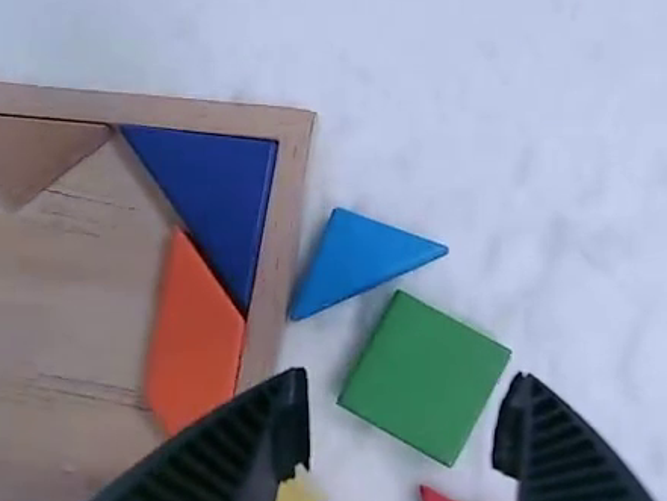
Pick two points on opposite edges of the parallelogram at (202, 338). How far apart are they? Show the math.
Physical span ≈ 2.5 cm
Edges: (154, 329), (241, 347)
Apparent span = √((241 - 154)² + (347 - 329)²) = 89 px
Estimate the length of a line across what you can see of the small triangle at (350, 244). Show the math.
Physical span ≈ 2.5 cm
Edges: (334, 208), (371, 290)
Apparent span = √((371 - 334)² + (290 - 208)²) = 90 px
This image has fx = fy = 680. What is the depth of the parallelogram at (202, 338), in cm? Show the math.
Depth = focal length × physical span / apparent span = 680 × 2.5 / 89 = 19.1 cm
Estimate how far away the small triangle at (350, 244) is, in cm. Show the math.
Depth = focal length × physical span / apparent span = 680 × 2.5 / 90 = 18.9 cm
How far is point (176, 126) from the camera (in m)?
0.198
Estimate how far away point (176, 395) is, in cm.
18.9
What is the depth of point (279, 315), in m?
0.190
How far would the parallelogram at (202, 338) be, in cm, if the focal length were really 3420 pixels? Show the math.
Depth = focal length × physical span / apparent span = 3420 × 2.5 / 89 = 96.1 cm
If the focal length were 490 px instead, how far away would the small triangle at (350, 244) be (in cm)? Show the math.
Depth = focal length × physical span / apparent span = 490 × 2.5 / 90 = 13.6 cm
